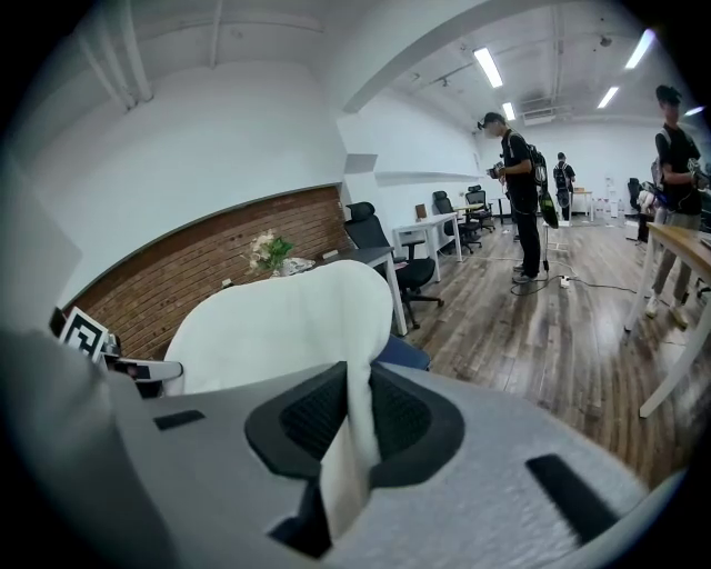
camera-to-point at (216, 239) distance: 3.7 feet
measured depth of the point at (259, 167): 3.7 feet
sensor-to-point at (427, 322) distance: 4.7 feet
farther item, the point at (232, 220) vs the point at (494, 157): the point at (494, 157)
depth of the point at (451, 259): 8.4 feet
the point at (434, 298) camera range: 5.1 feet
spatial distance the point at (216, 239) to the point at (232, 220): 0.7 feet
